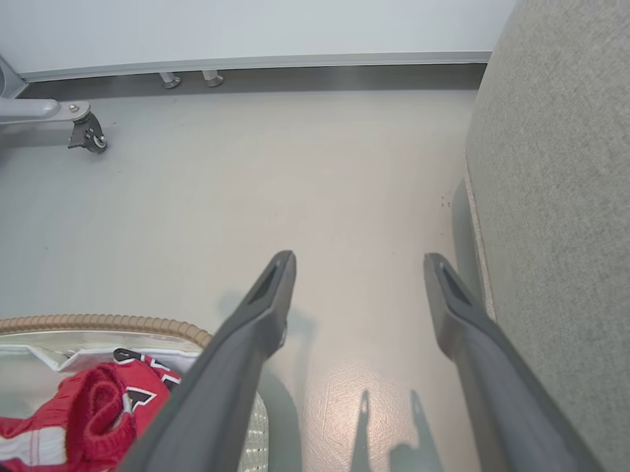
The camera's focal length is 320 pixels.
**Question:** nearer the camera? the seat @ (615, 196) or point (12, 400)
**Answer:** the seat @ (615, 196)

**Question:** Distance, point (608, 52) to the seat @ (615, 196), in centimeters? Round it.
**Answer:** 7 centimeters

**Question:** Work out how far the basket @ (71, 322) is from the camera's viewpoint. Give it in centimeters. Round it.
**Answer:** 26 centimeters

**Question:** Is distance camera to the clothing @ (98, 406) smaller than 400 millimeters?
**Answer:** yes

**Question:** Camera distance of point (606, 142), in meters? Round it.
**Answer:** 0.12 meters

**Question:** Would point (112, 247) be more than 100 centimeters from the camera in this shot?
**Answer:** no

